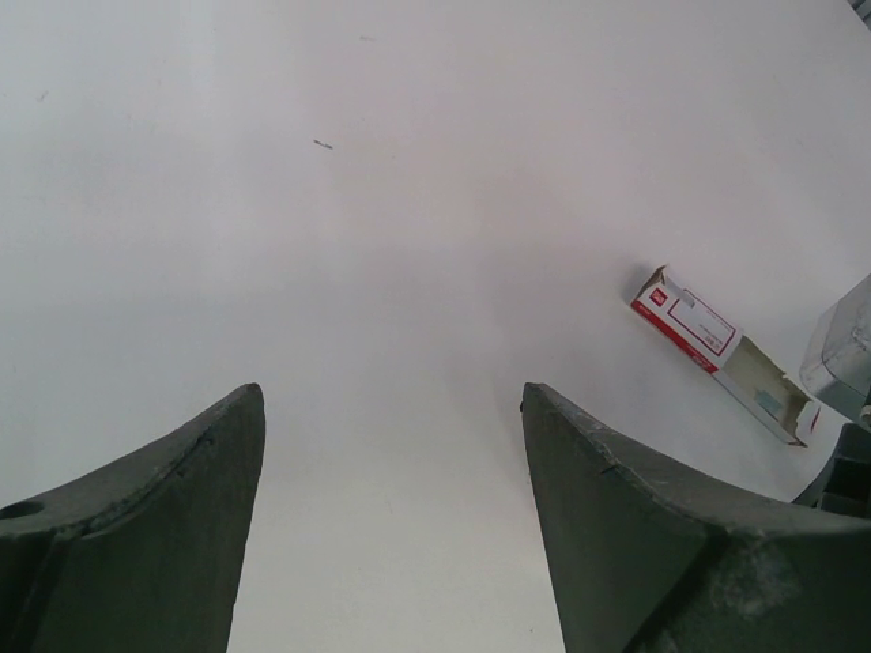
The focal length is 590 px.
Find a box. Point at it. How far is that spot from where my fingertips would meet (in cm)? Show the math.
Where the fingertips would meet: at (394, 399), depth: about 14.9 cm
Box: at (704, 333), depth: about 37.1 cm
Forward = object depth - fingertip depth = 37.1 - 14.9 = 22.2 cm
Right of the fingertips: about 19.4 cm
Down from the fingertips: about -1.6 cm
Total distance = sqrt(forward^2 + right^2 + down^2) = sqrt(22.2^2 + 19.4^2 + (-1.6)^2) = 29.5 cm
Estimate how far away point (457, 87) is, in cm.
43.4
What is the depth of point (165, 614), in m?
0.084
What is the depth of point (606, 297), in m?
0.382
